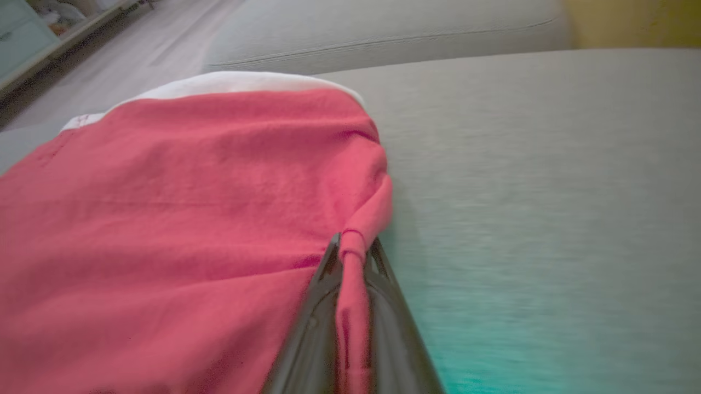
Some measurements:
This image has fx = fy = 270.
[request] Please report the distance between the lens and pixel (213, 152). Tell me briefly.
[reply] The distance from the camera to pixel (213, 152) is 177 mm.
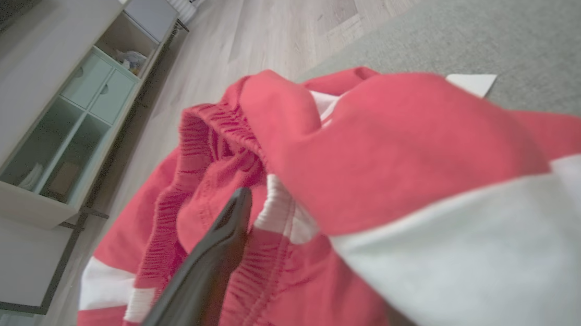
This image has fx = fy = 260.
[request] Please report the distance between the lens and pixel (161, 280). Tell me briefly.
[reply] The distance from the camera to pixel (161, 280) is 162 mm.
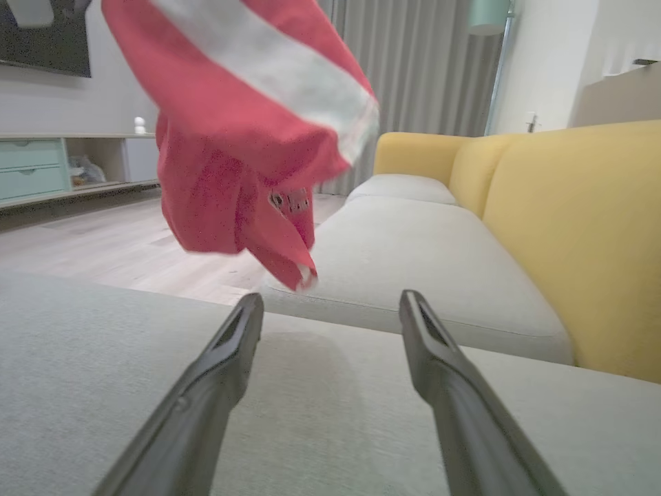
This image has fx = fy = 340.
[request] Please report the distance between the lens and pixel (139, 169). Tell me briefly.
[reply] The distance from the camera to pixel (139, 169) is 2611 mm.
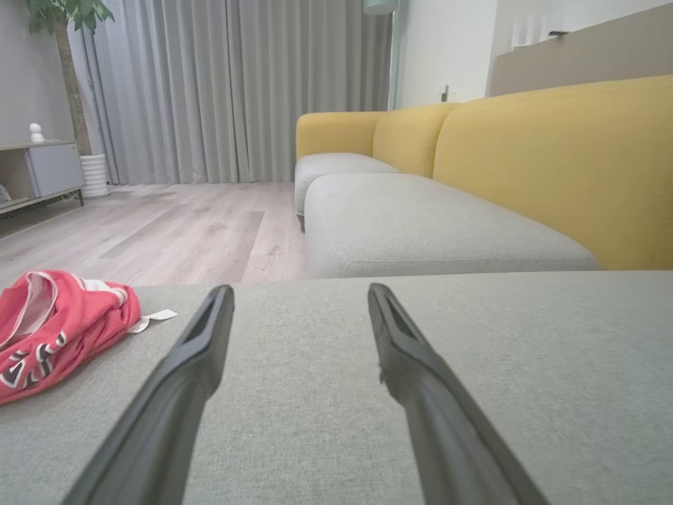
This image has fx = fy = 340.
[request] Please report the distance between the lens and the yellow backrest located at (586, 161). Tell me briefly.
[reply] The distance from the camera to the yellow backrest located at (586, 161) is 834 mm.
